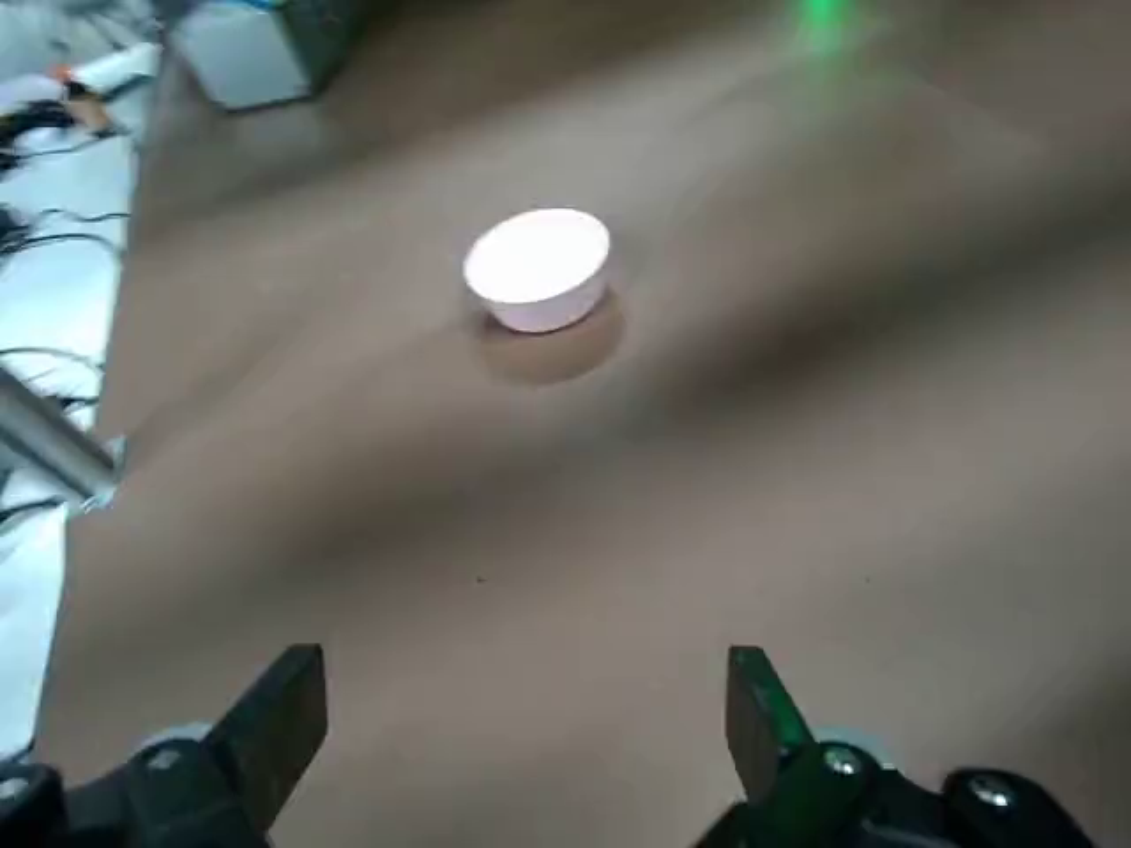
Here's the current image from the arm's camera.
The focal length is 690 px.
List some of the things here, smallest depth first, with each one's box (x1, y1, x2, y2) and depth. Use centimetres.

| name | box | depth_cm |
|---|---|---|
| metal bar | [0, 367, 118, 505] | 49.2 |
| white bowl | [463, 208, 610, 334] | 59.0 |

